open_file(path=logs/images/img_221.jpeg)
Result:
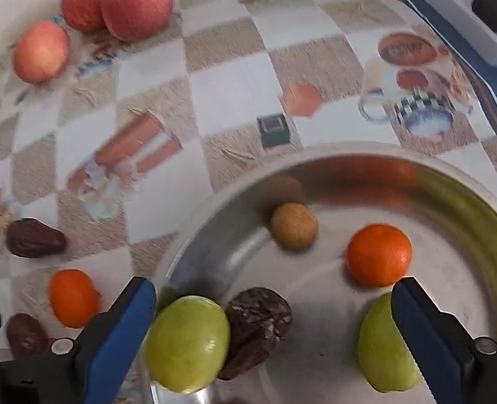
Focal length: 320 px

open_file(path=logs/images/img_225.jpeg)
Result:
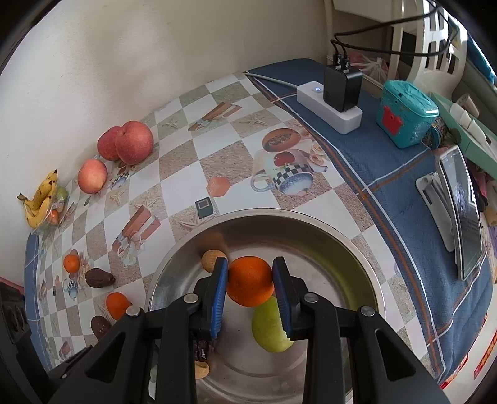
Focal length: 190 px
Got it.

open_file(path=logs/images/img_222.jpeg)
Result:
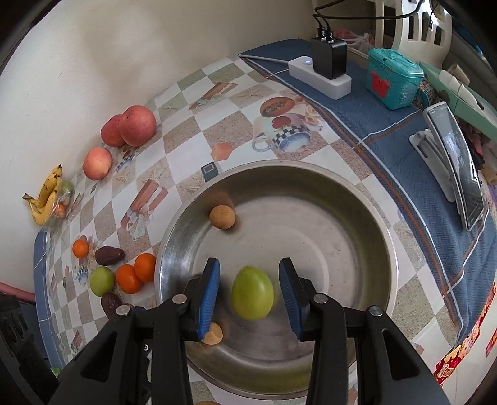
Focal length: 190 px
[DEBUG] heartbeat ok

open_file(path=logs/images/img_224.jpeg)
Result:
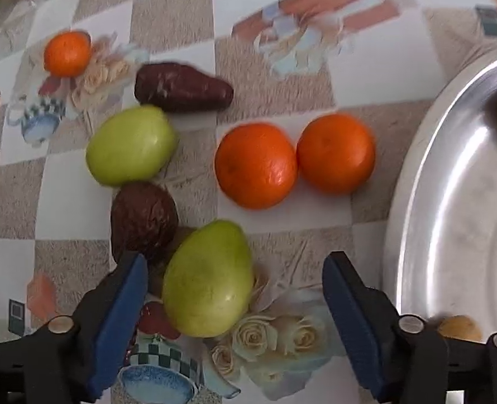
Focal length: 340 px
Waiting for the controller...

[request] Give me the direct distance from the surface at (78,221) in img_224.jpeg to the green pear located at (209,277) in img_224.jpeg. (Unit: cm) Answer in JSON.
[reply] {"result_cm": 11.0}
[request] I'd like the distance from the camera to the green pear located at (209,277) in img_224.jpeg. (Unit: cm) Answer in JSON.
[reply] {"result_cm": 13.7}
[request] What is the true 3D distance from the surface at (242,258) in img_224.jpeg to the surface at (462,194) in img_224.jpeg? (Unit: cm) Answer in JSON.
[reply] {"result_cm": 11.1}
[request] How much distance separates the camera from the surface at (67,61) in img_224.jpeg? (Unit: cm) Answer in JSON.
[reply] {"result_cm": 20.5}
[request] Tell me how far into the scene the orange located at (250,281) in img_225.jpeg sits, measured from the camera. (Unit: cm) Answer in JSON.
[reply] {"result_cm": 11.6}
